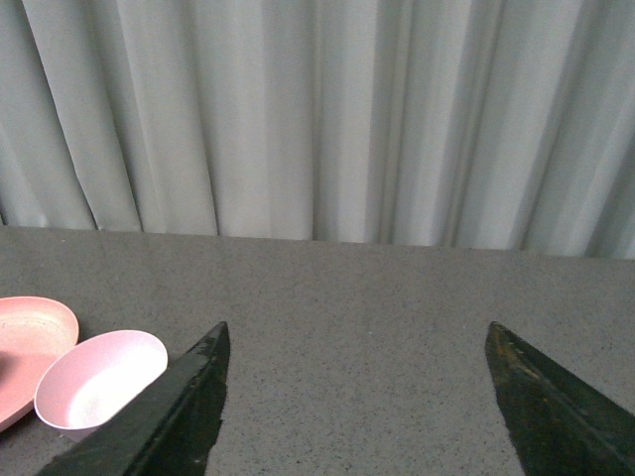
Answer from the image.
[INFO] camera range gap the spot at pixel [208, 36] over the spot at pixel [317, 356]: 0.09 m
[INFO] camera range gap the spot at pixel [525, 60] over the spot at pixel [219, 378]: 0.48 m
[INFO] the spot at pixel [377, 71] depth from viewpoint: 0.58 m
